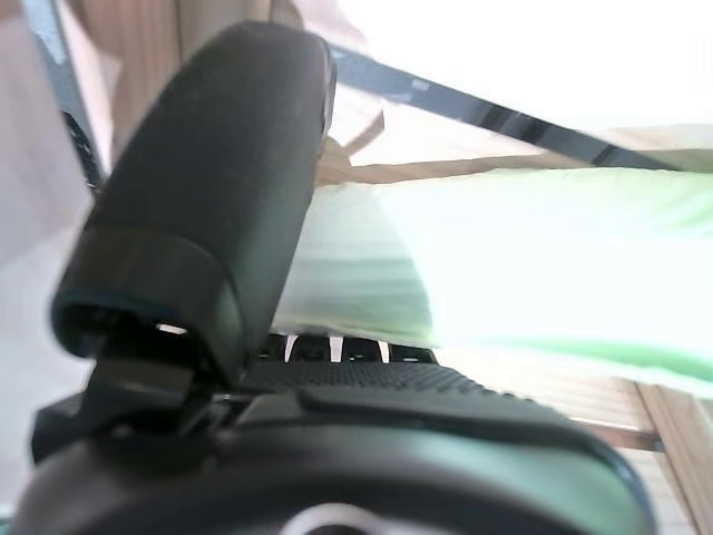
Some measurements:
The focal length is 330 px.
How far does the point at (86, 407) lie from the point of view of this shot?
A) 10 cm
B) 5 cm
C) 7 cm
D) 3 cm
-> B) 5 cm
If I'm looking through this camera, how far away is the point at (86, 415) in cm? Round it.
-> 5 cm
Report the depth value at the point at (117, 338).
A) 5 cm
B) 3 cm
-> A) 5 cm
Calculate the distance from the point at (82, 409) to the point at (117, 338). Measure in cm. Round it.
-> 1 cm
So how far away from us is the point at (96, 408) in this picture?
A) 3 cm
B) 13 cm
C) 8 cm
D) 5 cm
-> D) 5 cm
